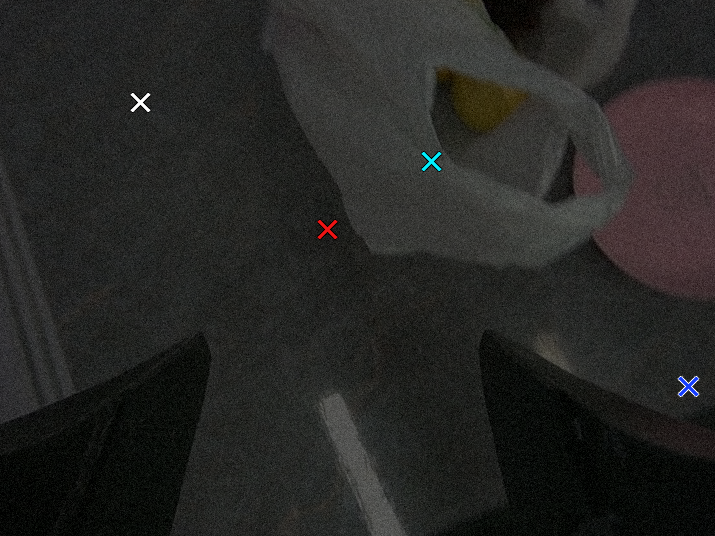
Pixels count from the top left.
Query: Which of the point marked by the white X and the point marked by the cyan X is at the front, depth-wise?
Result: the point marked by the cyan X
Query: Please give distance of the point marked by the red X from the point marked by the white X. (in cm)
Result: approx. 24.7 centimeters
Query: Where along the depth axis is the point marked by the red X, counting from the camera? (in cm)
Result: approx. 48.1 centimeters
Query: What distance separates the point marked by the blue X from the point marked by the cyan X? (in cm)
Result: approx. 33.9 centimeters
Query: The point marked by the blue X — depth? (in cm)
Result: approx. 42.8 centimeters
